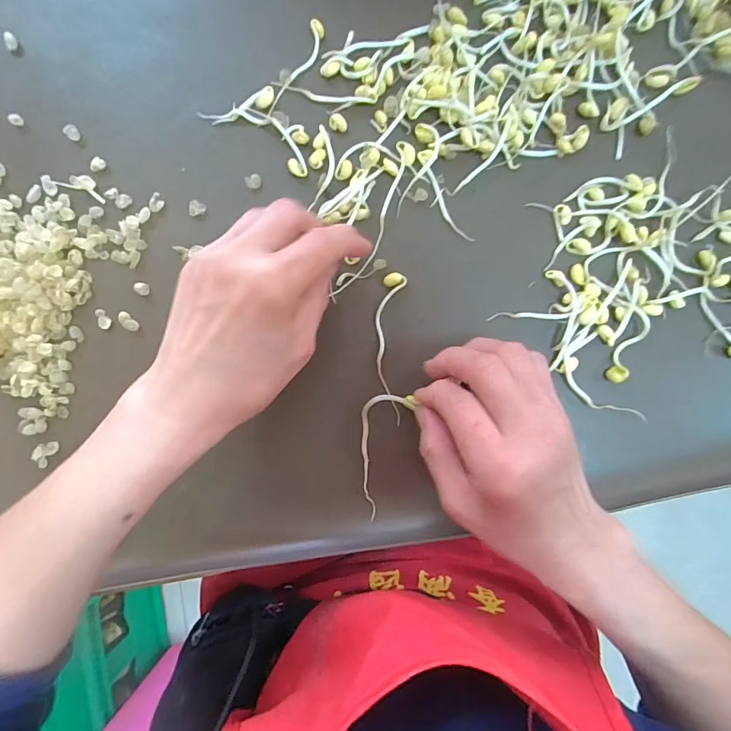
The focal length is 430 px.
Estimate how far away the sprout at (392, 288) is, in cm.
27.9
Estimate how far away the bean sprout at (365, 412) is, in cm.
27.7
